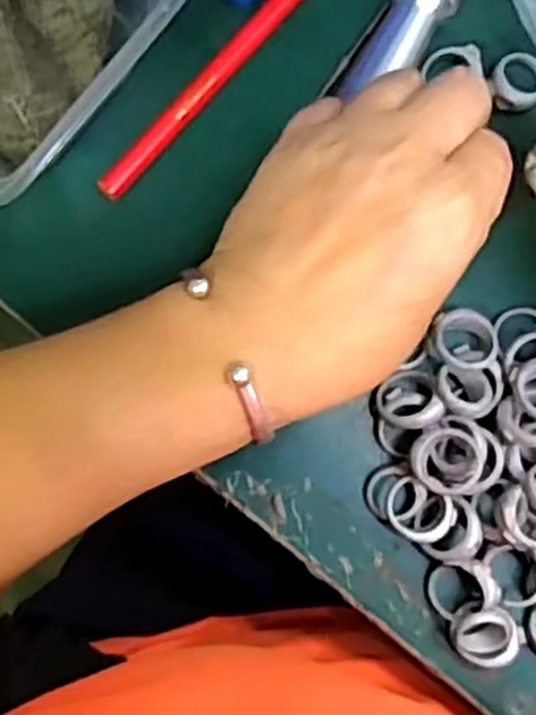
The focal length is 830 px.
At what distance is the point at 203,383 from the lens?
0.237 metres

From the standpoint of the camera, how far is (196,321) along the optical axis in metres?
0.240

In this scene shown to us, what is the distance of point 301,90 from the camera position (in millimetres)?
314

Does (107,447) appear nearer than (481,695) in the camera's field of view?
Yes

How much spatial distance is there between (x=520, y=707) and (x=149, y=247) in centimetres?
22.1

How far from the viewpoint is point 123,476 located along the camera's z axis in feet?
0.800

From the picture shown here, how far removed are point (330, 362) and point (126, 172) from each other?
0.370 feet

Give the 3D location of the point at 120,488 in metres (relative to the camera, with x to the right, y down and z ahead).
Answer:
(-0.045, 0.040, 0.245)

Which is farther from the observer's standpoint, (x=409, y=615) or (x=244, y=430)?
(x=409, y=615)

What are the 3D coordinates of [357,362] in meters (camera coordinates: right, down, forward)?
(0.026, 0.002, 0.247)

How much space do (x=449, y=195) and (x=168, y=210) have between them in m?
0.121

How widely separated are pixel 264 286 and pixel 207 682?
0.358 feet

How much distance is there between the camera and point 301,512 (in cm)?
30.5

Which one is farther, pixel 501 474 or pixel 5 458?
pixel 501 474

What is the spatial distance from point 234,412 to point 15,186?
0.314 ft

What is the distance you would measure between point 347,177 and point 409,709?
0.502 feet

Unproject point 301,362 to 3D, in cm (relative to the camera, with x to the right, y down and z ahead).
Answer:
(0.9, 0.2, 24.2)

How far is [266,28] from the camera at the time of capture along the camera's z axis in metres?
0.305

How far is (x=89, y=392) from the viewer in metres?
0.232

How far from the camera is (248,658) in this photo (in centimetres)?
22.2

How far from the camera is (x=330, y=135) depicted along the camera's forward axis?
0.252m
